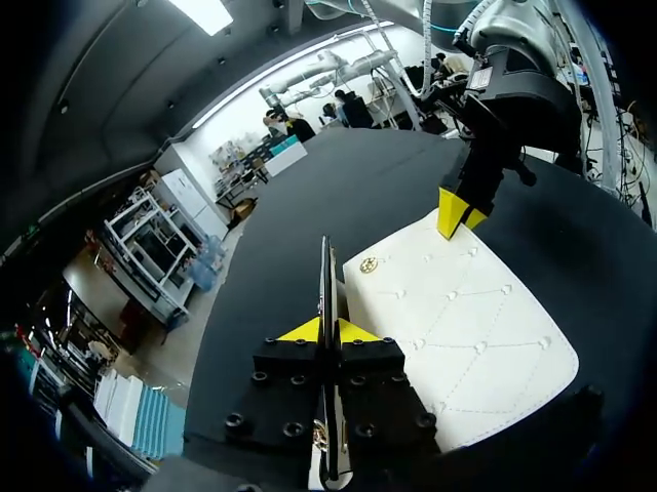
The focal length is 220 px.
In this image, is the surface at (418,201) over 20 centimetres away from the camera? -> yep
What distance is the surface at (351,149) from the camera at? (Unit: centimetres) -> 85.7 centimetres
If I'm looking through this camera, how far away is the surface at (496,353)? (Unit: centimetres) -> 7.8 centimetres
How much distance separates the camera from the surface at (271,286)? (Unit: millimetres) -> 372 millimetres
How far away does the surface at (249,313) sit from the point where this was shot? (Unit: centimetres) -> 34.5 centimetres
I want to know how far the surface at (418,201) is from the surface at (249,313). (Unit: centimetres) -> 33.7 centimetres
